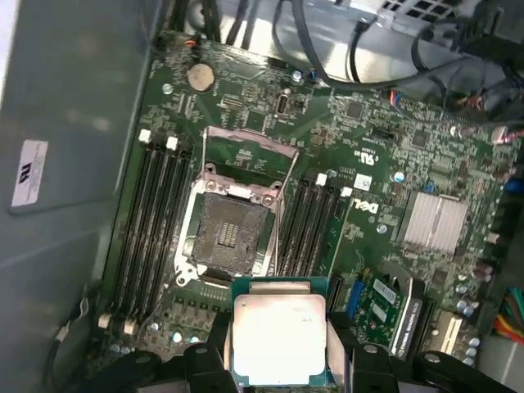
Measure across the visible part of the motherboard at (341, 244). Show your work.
Actual span ≈ 31.9 cm
Edges: (121, 198), (492, 276)
Apparent span = √((492 − 121)² + (276 − 198)²) = 379 px
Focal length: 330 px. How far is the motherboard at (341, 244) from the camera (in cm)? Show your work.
Depth = focal length × actual span ÷ apparent span = 330 × 31.9 ÷ 379 = 27.8 cm
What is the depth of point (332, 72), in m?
0.266
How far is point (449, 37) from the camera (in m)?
0.270
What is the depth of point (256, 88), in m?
0.255
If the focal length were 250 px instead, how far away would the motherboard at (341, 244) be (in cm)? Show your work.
Depth = focal length × actual span ÷ apparent span = 250 × 31.9 ÷ 379 = 21.0 cm
